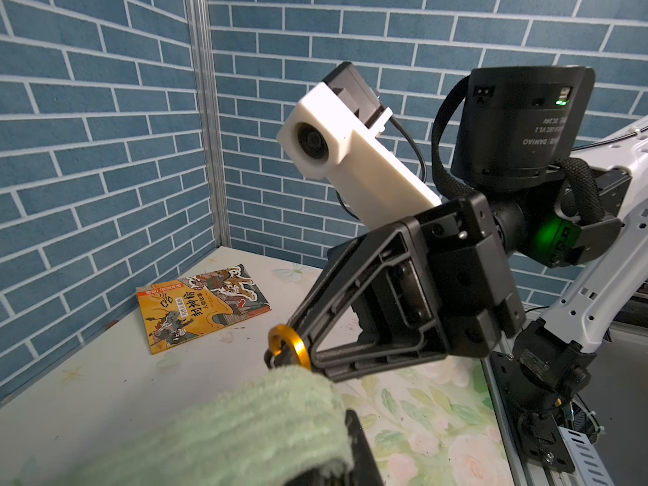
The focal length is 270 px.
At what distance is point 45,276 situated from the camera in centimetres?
43.9

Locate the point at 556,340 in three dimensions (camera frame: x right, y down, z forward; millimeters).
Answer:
(342, 134, 379)

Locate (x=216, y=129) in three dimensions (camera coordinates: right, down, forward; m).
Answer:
(-0.276, -0.270, 0.729)

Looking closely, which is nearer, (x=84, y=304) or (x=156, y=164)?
(x=84, y=304)

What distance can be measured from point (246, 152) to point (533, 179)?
27.40 inches

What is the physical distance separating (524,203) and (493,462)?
37.7 cm

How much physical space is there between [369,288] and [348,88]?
0.287 ft

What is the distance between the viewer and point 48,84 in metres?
0.414

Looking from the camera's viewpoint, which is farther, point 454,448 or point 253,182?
point 253,182

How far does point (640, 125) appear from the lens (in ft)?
0.786

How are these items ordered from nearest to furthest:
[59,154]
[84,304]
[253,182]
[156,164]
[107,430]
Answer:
[107,430]
[59,154]
[84,304]
[156,164]
[253,182]

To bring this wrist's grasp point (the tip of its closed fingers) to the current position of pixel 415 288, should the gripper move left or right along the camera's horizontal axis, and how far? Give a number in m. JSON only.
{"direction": "right", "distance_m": 0.037}

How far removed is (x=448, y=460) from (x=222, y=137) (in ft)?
2.614

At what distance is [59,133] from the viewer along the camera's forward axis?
1.425ft

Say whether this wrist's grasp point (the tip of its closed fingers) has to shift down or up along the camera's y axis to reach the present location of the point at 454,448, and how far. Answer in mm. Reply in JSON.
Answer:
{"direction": "down", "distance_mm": 223}

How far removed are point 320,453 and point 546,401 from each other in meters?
0.506

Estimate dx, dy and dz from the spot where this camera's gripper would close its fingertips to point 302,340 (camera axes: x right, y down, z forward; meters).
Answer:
(-0.011, -0.021, 0.012)

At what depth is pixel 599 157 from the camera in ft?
0.721

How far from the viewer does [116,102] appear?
0.508 meters

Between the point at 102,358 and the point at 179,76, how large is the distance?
1.811ft

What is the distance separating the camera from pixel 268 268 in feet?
2.428

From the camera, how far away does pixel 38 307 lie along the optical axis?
435mm

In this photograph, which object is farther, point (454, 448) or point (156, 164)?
point (156, 164)

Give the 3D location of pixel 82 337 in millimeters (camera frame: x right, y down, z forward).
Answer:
(-442, 163, 503)

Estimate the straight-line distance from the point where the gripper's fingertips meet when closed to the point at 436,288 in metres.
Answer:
0.069

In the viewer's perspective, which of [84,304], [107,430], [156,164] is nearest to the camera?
[107,430]

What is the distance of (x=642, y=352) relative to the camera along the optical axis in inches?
22.15
